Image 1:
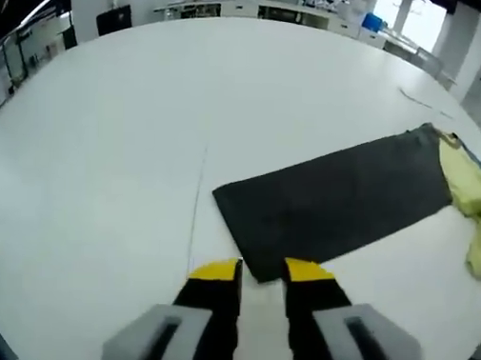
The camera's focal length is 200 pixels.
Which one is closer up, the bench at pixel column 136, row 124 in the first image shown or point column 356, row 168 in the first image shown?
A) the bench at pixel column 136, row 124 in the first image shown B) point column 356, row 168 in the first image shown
B
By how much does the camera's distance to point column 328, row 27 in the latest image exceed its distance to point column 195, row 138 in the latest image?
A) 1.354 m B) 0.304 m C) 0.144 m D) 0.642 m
A
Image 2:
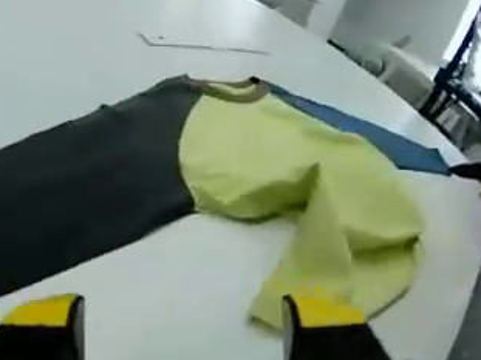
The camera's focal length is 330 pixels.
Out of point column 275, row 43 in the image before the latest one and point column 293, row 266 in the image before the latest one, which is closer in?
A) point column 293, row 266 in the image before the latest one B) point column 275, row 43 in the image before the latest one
A
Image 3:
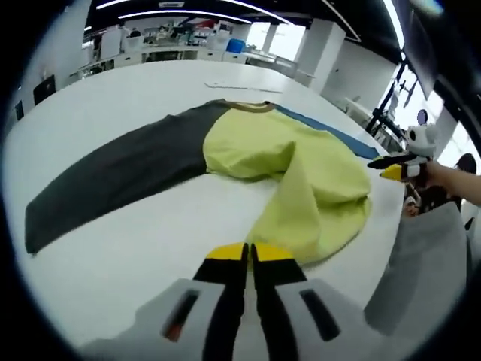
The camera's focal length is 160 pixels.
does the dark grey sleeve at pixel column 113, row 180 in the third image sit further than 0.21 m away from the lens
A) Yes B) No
B
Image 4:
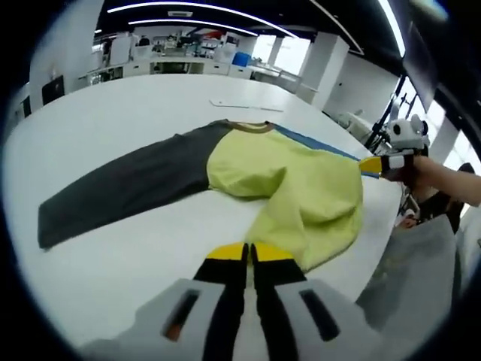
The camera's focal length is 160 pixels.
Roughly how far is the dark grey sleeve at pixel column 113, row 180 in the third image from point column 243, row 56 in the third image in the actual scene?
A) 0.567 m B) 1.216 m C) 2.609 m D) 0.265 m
C
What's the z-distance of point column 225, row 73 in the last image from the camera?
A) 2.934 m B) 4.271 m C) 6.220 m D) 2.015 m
D
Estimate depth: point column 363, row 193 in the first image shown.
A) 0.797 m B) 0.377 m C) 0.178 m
C
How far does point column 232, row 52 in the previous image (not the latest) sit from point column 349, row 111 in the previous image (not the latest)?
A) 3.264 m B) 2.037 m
B
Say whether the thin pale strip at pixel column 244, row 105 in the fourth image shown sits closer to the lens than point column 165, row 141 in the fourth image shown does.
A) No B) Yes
A
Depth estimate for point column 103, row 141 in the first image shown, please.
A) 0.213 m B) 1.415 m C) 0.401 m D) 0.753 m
A
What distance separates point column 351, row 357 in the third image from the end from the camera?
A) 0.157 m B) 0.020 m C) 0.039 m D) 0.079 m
D
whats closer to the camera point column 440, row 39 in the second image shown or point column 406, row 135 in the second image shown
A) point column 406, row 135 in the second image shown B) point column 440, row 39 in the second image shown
A
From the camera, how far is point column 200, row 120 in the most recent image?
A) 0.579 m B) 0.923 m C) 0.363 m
C
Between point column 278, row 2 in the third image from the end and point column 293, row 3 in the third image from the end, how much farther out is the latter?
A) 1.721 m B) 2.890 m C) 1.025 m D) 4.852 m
C
